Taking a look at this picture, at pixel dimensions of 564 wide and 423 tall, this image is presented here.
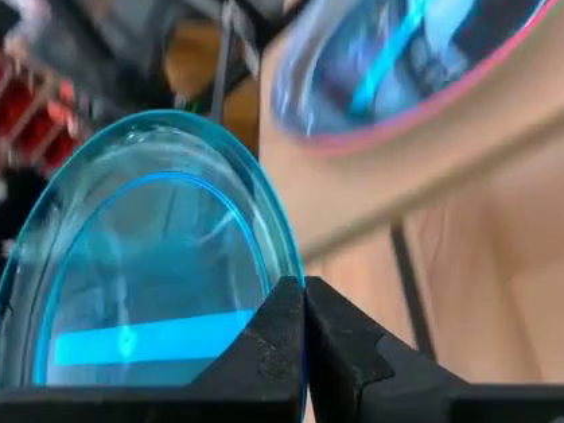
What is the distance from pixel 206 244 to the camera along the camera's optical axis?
0.15 meters

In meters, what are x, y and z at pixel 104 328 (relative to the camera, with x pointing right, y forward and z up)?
(-0.065, 0.155, -0.043)

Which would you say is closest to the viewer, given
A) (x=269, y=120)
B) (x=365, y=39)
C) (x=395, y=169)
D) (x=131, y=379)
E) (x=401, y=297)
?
(x=131, y=379)

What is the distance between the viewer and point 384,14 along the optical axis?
23.1 centimetres

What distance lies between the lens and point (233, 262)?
0.457 feet

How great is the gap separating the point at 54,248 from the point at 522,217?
0.27m

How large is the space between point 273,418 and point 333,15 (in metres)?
0.27

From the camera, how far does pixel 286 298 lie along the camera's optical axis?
0.09 meters

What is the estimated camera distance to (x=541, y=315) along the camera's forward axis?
0.801ft

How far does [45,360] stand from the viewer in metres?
0.16

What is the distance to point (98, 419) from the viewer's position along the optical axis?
0.03 meters

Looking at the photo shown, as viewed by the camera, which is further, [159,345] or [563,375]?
[563,375]

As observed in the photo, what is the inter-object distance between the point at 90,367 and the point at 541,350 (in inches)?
8.86

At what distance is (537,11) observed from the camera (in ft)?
0.50

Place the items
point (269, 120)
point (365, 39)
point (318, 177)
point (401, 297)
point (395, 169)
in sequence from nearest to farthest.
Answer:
1. point (395, 169)
2. point (318, 177)
3. point (365, 39)
4. point (269, 120)
5. point (401, 297)

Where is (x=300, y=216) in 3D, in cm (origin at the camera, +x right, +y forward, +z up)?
(0.8, 19.8, -0.2)

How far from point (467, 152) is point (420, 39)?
0.07 m

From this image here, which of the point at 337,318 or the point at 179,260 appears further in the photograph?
the point at 179,260

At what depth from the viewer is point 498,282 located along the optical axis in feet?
0.89

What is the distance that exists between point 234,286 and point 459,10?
0.497ft

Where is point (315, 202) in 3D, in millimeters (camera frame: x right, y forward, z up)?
(15, 196, 4)

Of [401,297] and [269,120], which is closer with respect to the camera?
[269,120]

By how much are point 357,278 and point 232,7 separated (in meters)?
0.46
